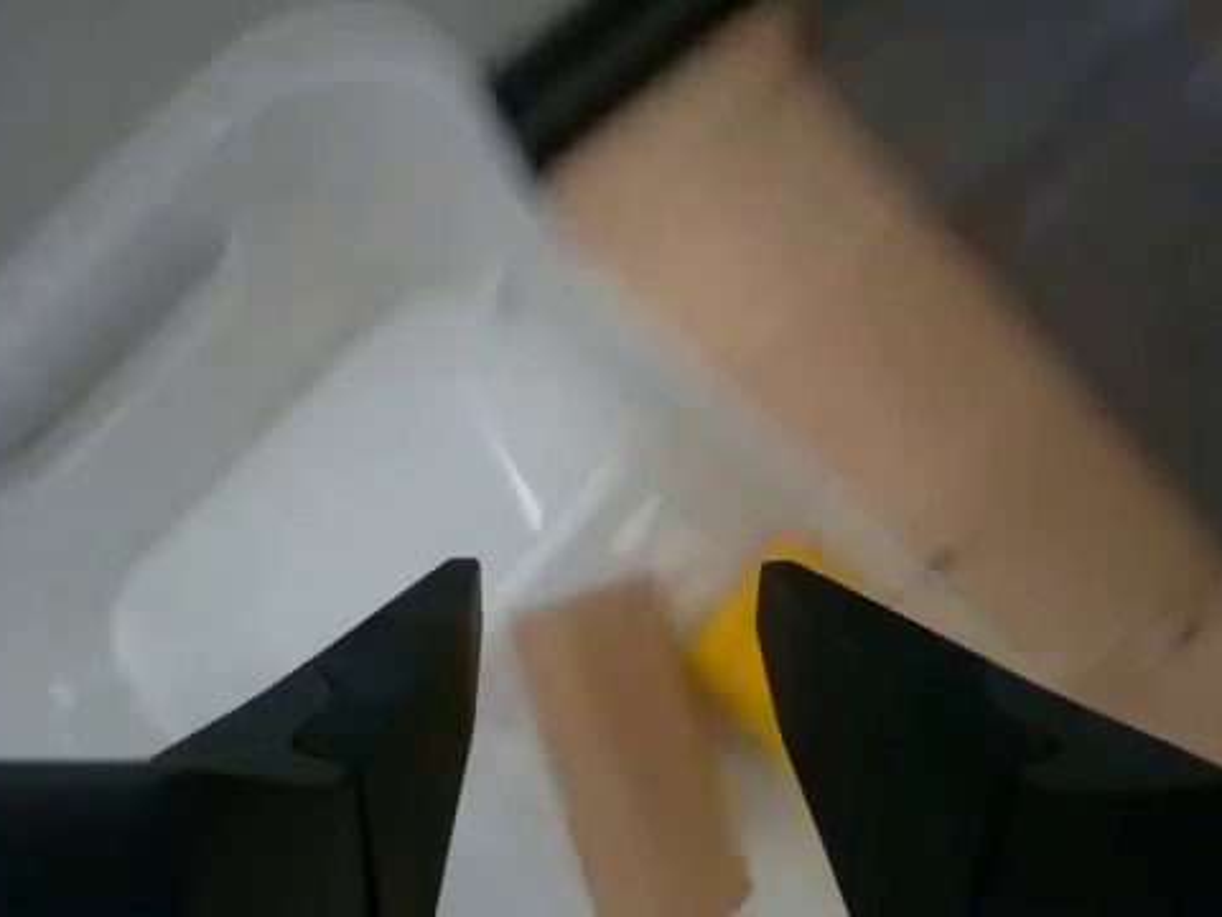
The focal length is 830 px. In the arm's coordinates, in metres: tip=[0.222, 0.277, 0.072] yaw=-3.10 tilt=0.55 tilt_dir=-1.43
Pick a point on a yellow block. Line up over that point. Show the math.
Yellow block: at (731, 655)
Going straight down, the gripper lands at: (612, 620)
Error right in the picture ≈ 0.022 m
Error up in the picture ≈ -0.007 m
Picture right, in the arm's axes = (cos(yaw), sin(yaw)) = (cos(-3.10), sin(-3.10)) = (-0.999, -0.042)
Picture up, in the arm's axes = (-sin(yaw), cos(yaw)) = (0.042, -0.999)
Move = error right × picture right + error up × picture up = 0.022 × (-0.999, -0.042) + (-0.007) × (0.042, -0.999) = (-0.022, 0.006) m
Target = tip + move = (0.222, 0.277) + (-0.022, 0.006) = (0.200, 0.283) m
Distance to move = √((-0.022)² + 0.006²) = 0.023 m
Lined up to begin with (within 0.02 m)? 0.023 ≥ 0.02, so no
